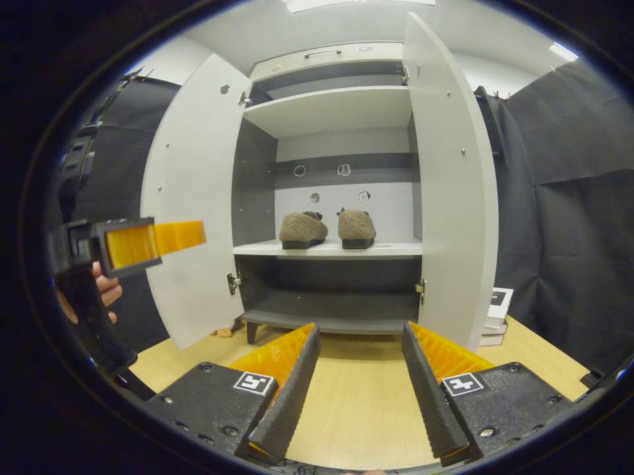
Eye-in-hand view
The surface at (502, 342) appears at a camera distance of 33.6 cm.
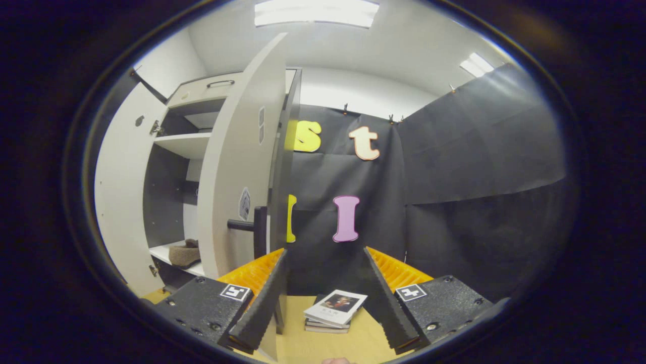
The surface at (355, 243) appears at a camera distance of 85.6 cm.
